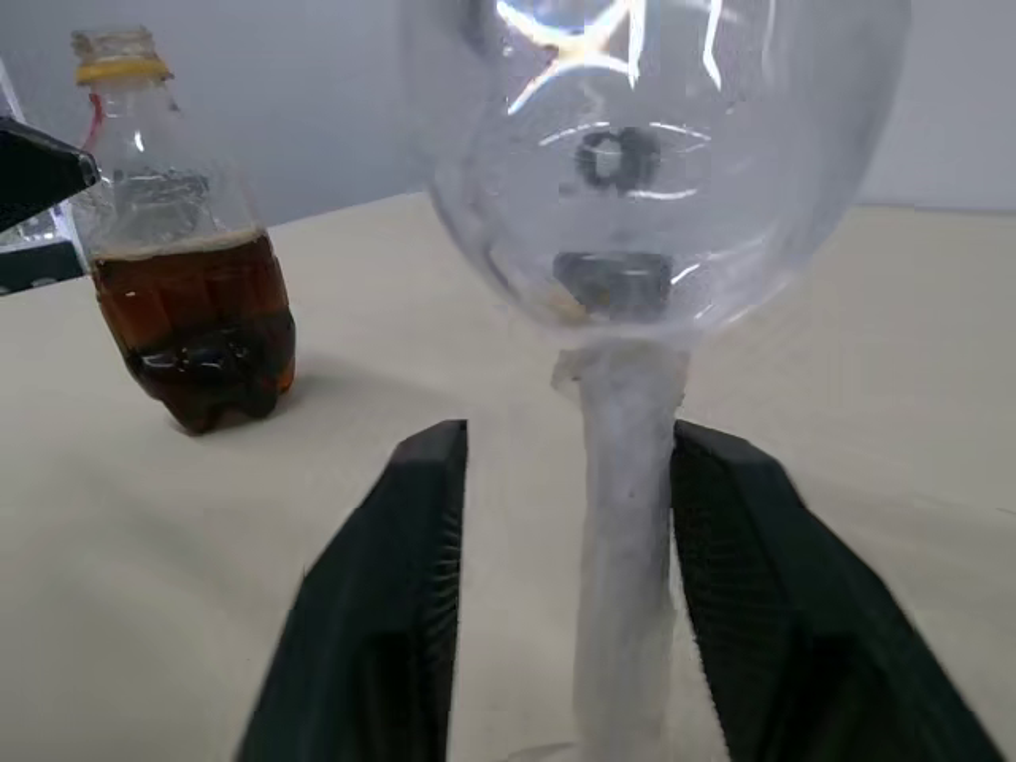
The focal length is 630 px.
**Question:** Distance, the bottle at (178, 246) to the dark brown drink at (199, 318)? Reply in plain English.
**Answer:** Straight-line distance, the bottle at (178, 246) to the dark brown drink at (199, 318): 3.2 centimetres.

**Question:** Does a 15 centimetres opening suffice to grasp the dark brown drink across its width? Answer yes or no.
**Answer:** Yes

